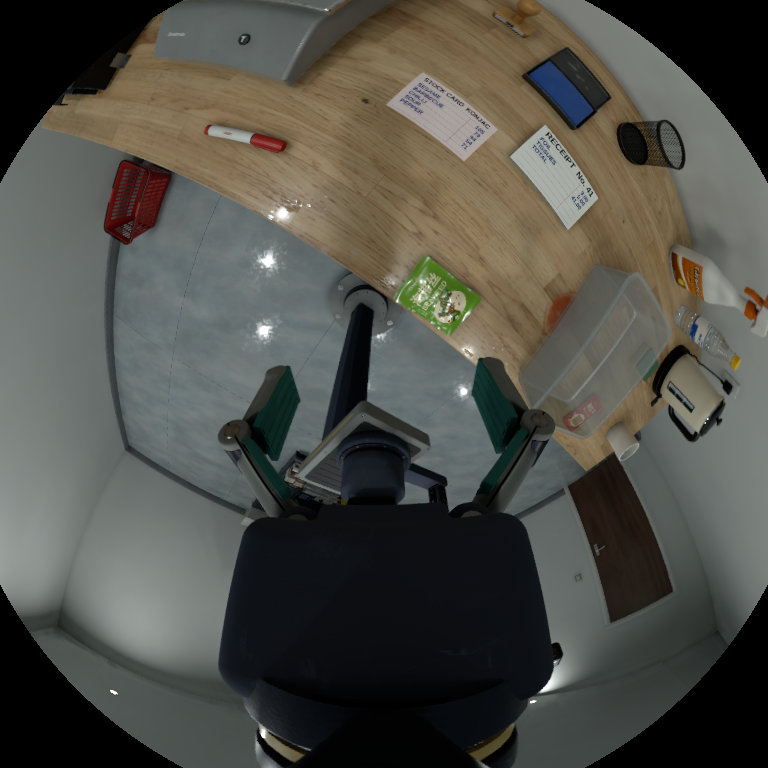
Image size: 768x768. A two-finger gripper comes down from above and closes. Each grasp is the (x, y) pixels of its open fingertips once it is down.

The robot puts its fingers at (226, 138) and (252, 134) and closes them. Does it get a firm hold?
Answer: No

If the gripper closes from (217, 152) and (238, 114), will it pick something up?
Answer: Yes

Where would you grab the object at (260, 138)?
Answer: [[239, 149], [251, 125]]

